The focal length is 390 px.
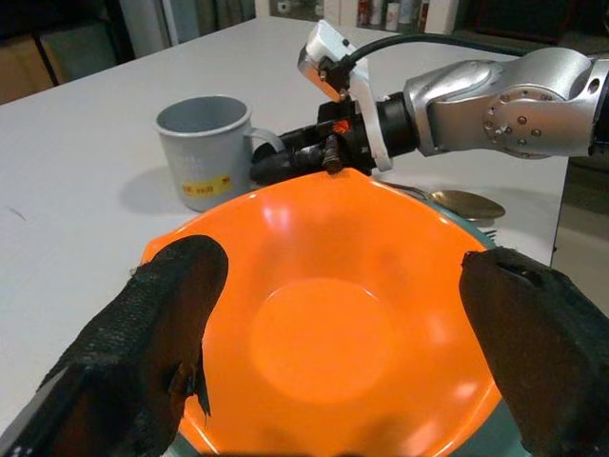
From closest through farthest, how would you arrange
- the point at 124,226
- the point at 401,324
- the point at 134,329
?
the point at 134,329 → the point at 401,324 → the point at 124,226

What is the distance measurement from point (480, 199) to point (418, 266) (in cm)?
15.3

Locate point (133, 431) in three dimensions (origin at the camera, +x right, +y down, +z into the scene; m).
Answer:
(-0.028, 0.032, 0.061)

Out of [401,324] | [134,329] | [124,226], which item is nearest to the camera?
[134,329]

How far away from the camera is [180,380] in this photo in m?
0.072

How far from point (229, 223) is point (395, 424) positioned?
6.24 inches

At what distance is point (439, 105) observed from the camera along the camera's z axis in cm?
26.5

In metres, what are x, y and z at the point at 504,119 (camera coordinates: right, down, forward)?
(0.127, -0.070, 0.249)

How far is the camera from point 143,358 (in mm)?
59

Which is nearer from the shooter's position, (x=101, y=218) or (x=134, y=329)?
(x=134, y=329)

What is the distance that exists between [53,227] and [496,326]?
1.265 feet

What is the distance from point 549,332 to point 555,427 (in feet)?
0.053

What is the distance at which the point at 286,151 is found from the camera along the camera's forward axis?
1.047 ft

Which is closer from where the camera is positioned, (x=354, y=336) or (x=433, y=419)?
(x=433, y=419)

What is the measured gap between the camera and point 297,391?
22.5cm

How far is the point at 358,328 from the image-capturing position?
253 mm

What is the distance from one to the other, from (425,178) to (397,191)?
0.490 feet

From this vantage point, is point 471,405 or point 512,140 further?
point 512,140

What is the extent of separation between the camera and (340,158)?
0.287 m

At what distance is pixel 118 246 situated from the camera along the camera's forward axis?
33.6 cm

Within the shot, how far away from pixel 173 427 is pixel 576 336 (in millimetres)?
72

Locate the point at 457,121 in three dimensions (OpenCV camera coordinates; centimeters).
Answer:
(10.3, -7.3, 26.7)

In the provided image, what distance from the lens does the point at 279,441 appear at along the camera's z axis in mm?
188
